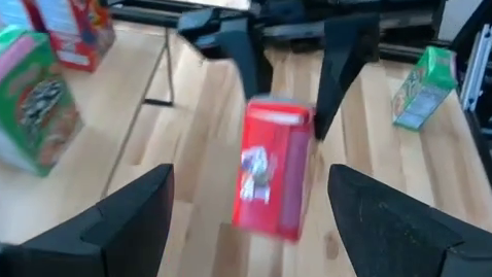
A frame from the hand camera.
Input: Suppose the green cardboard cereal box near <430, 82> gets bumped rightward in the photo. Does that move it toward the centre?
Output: No
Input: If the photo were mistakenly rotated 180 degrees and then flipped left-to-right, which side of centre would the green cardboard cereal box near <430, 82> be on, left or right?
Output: Right
